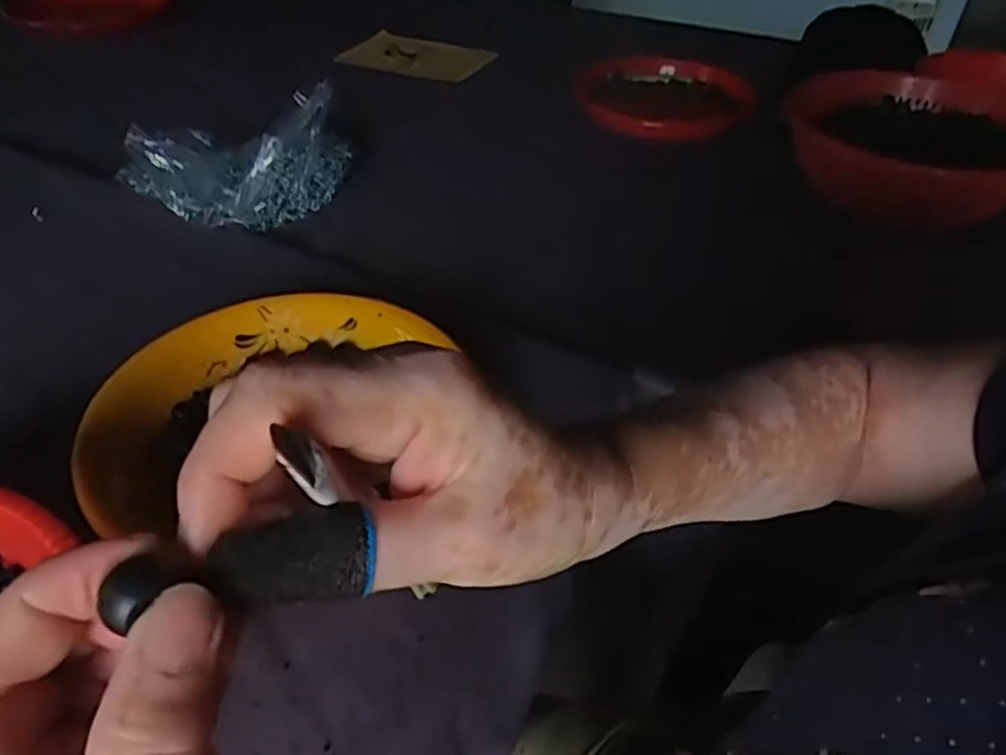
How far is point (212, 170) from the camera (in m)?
0.649
